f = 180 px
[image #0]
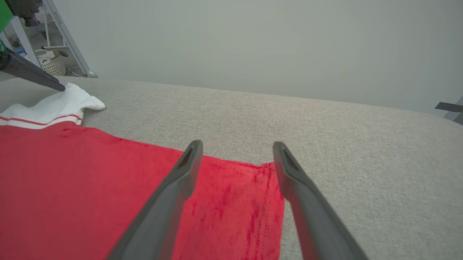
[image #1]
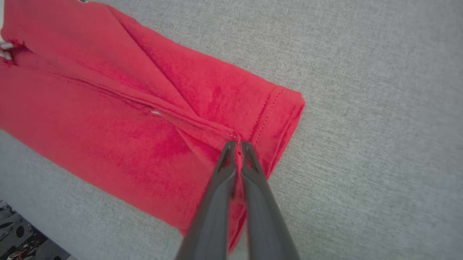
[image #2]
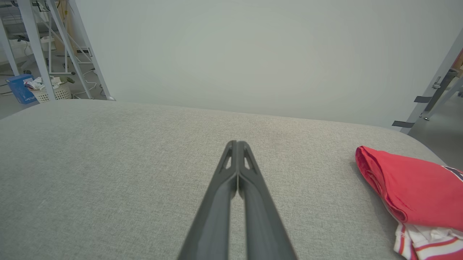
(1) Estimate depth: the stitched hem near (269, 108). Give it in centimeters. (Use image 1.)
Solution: 11.8 cm.
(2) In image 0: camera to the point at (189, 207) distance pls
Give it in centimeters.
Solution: 15.9 cm.
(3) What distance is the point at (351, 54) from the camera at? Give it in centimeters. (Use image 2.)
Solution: 49.7 cm.
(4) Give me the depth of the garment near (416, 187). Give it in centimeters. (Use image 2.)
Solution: 22.2 cm.
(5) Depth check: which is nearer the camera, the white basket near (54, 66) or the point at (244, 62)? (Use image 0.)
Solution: The point at (244, 62).
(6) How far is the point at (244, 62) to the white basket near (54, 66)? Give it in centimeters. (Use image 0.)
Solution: 142.0 cm.
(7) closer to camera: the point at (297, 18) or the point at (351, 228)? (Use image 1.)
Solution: The point at (351, 228).
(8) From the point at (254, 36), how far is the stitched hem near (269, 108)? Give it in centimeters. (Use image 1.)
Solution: 6.7 cm.
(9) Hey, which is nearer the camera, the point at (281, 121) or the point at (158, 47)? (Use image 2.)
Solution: The point at (281, 121).
